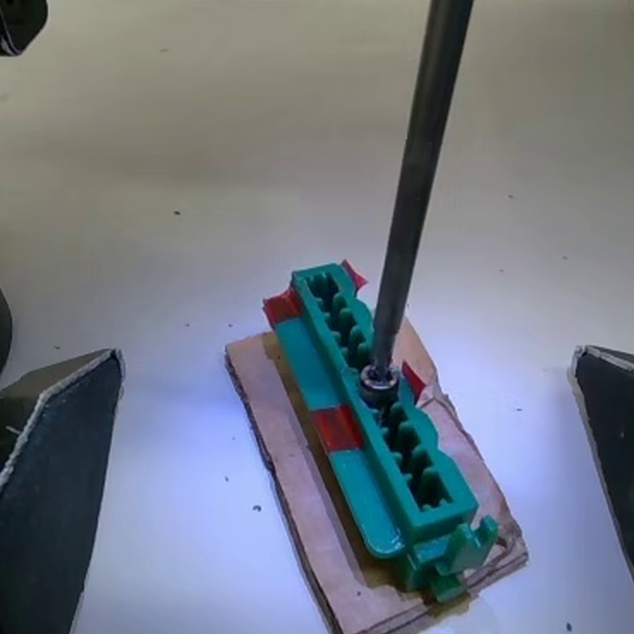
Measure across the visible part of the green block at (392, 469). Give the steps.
Actual size ≈ 4.4 cm
Edge pixels: (299, 313), (463, 589)
Size in the image = √((463 - 299)² + (589 - 313)²) = 321 px
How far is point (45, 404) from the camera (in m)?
0.076
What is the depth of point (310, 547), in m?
0.090
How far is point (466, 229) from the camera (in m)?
0.133
